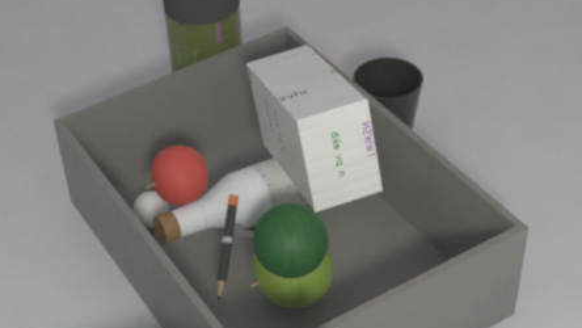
Find the depth of the pencil at x=227, y=243. Answer in a sentence. -> It's roughly 108 cm from the lens.
How much distance separates the camera from the spot at pixel x=357, y=255? Tell me briefly. -> Estimated at 115 cm.
Need to know if the spot at pixel x=311, y=320 is further from the camera than the spot at pixel x=228, y=99. -> No
quick check: the spot at pixel x=408, y=293 or the ball at x=150, y=207 closer to cam? Tell me briefly. -> Looks like the spot at pixel x=408, y=293.
